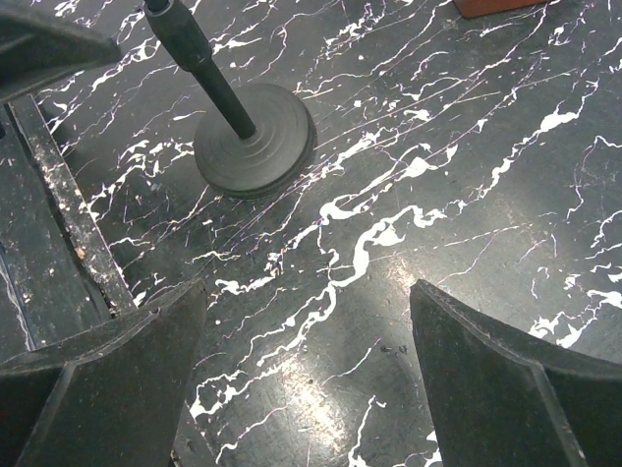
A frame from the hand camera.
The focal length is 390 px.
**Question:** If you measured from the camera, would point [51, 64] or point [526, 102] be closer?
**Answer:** point [51, 64]

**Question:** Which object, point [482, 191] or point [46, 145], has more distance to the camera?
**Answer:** Point [46, 145] is further away.

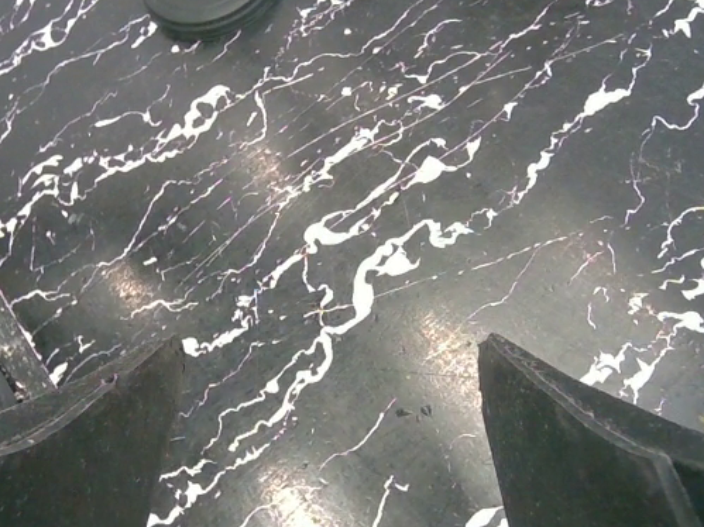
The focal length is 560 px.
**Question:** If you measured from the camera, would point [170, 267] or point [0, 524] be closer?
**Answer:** point [0, 524]

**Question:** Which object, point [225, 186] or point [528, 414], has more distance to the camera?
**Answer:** Point [225, 186] is further away.

